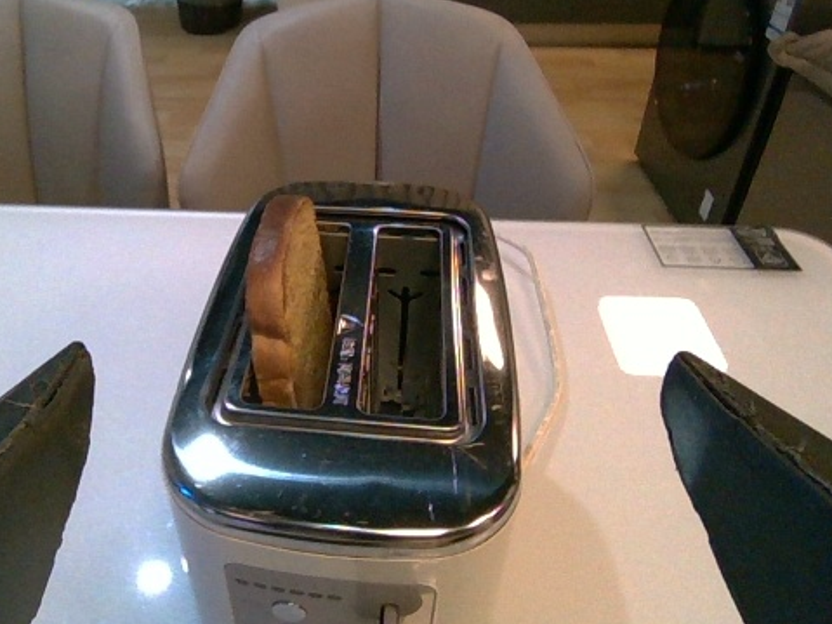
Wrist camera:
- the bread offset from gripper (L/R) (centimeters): left by 2.4
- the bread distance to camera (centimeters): 33.2
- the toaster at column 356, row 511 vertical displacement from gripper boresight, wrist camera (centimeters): down by 16.4
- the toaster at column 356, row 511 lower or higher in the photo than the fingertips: lower
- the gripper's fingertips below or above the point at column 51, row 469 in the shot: above
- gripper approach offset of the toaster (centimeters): 9.9
